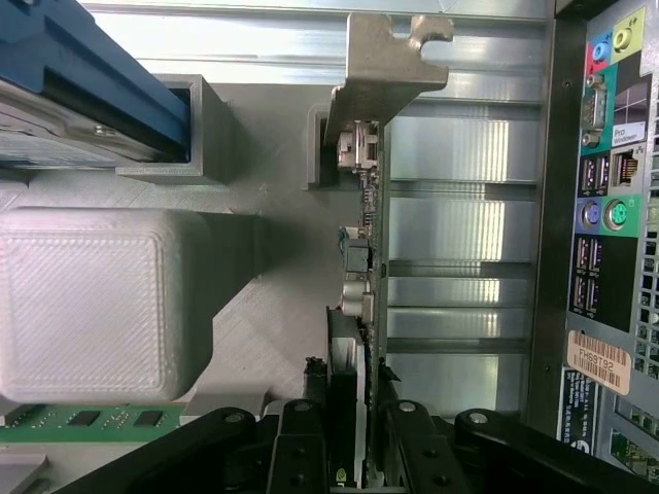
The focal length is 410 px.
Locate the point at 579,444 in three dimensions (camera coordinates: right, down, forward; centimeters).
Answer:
(12.3, 9.5, 19.7)

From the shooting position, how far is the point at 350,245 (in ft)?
0.45

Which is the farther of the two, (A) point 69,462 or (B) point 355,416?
(A) point 69,462

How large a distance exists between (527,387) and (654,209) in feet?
0.33

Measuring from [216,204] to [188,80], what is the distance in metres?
0.06

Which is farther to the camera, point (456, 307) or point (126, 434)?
point (456, 307)

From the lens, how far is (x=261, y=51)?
0.20 meters

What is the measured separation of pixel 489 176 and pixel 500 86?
1.74 inches

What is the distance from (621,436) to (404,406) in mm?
143

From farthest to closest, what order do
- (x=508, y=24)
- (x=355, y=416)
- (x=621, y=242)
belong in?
(x=508, y=24) → (x=621, y=242) → (x=355, y=416)

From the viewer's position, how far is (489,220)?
20.5 cm

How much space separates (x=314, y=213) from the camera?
0.20 meters

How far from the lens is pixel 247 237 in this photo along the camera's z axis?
0.17 metres

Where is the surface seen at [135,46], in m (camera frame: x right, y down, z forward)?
(-0.093, -0.099, 0.193)

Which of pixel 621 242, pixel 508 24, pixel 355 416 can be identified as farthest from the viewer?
pixel 508 24

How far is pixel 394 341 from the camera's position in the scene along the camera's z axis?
0.687ft

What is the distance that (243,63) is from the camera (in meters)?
0.20

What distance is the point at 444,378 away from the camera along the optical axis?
211 millimetres

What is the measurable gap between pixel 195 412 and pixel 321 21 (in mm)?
193

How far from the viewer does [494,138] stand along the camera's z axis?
20.1 cm

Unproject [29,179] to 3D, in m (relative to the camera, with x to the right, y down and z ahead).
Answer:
(-0.140, -0.034, 0.188)

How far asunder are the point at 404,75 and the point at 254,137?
0.12 metres
